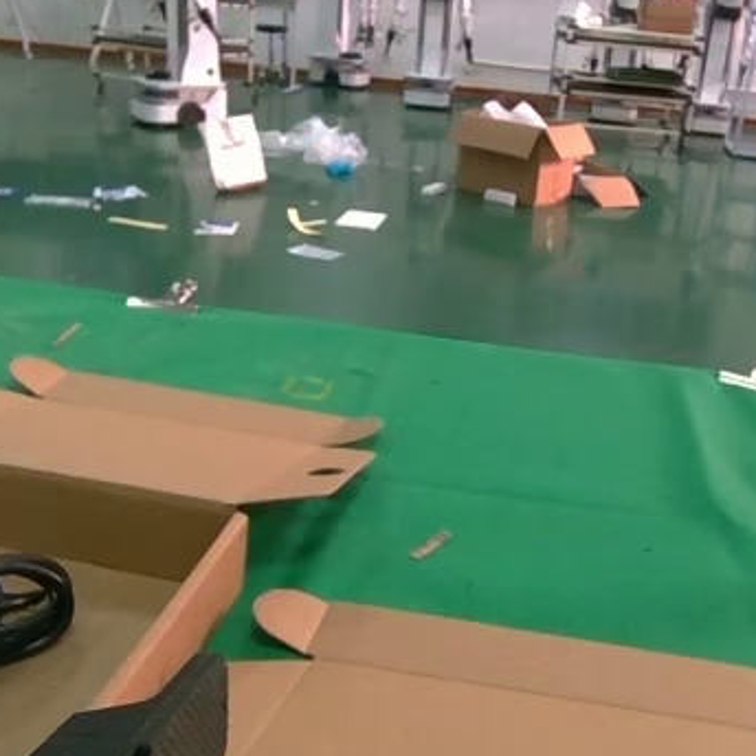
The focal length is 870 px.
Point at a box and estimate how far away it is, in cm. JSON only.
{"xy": [526, 161], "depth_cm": 429.0}
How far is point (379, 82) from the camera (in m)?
7.156
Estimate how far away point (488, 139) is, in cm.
429.5
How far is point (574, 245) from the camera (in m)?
3.942
